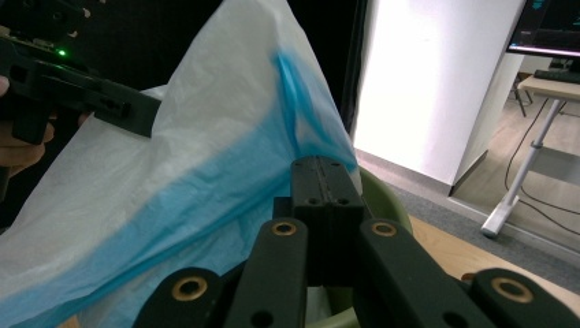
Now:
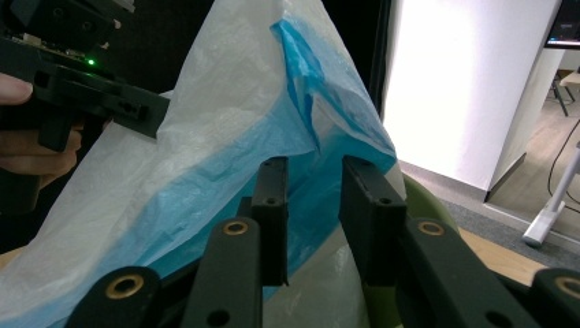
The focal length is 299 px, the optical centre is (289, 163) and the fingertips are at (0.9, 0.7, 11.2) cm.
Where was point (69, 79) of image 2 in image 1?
[48, 75]
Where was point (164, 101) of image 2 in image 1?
[150, 101]
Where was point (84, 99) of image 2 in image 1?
[63, 94]
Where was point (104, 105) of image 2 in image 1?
[85, 101]
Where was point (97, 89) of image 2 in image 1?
[78, 85]
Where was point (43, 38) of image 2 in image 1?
[9, 27]
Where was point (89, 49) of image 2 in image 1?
[58, 39]
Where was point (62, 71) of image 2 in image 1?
[41, 67]
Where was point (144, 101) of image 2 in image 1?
[126, 98]
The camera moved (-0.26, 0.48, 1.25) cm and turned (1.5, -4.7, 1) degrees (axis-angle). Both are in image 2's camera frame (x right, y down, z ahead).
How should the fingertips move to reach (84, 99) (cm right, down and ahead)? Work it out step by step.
In image 1: (63, 94)
Lens distortion: small, but the point shifts too little to triangulate reliably
Depth by eye ~ 16.0 cm
Right of the camera ~ -11.1 cm
Down from the camera ~ -3.5 cm
Offset = (right, down, depth) - fingertips = (-11.1, -3.5, 16.0) - (0.9, 0.7, 11.2) = (-12.0, -4.2, 4.8) cm
Would the fingertips close on that exact spot? no
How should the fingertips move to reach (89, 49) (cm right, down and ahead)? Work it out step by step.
In image 1: (58, 39)
Lens distortion: small
Without the rotation = (58, 39) rotated by (-1.5, 4.7, -1) degrees = (95, 58)
Shift in y = 58 - 49 = 9 px, too small to triangulate
Depth by eye ~ 20.5 cm
Right of the camera ~ -13.9 cm
Down from the camera ~ -7.9 cm
Offset = (right, down, depth) - fingertips = (-13.9, -7.9, 20.5) - (0.9, 0.7, 11.2) = (-14.8, -8.6, 9.3) cm
Would the fingertips close on that exact spot? no
